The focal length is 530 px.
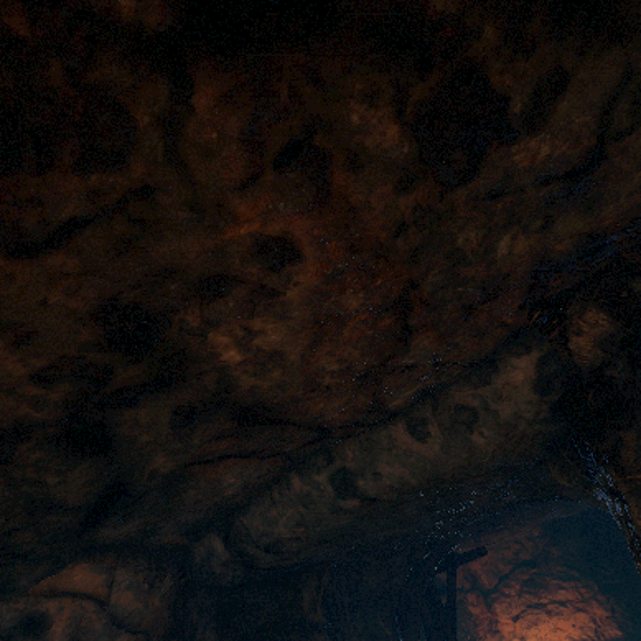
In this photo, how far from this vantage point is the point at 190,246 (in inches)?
120

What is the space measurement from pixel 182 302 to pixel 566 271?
120 inches

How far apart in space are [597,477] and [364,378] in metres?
2.70

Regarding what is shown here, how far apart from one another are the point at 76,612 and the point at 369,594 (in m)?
5.01

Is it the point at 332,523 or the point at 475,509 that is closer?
the point at 332,523

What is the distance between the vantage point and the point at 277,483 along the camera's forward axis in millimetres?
6571

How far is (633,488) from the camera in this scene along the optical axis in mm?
4372

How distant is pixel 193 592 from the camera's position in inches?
283

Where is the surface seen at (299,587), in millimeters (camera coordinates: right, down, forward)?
(-328, 4119, 7624)

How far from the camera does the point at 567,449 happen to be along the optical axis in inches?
222

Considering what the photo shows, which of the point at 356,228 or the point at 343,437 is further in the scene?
the point at 343,437

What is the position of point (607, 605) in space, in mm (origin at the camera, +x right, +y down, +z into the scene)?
(6924, 6882, 11718)

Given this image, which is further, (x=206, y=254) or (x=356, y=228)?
(x=356, y=228)

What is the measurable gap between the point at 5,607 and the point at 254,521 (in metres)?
2.96

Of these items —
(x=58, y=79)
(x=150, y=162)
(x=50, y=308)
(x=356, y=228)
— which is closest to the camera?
(x=58, y=79)

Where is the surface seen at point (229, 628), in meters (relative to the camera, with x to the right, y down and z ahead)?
(-1.27, 4.34, 6.91)

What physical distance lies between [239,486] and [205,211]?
13.9 feet

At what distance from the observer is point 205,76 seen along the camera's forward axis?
7.68ft

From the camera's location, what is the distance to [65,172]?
2364 mm

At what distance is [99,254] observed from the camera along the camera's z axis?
2.79 metres

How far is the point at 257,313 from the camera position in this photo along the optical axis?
3.79m

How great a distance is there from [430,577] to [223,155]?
947 centimetres

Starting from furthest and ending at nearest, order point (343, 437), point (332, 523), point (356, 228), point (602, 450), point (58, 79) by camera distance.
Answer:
1. point (332, 523)
2. point (343, 437)
3. point (602, 450)
4. point (356, 228)
5. point (58, 79)
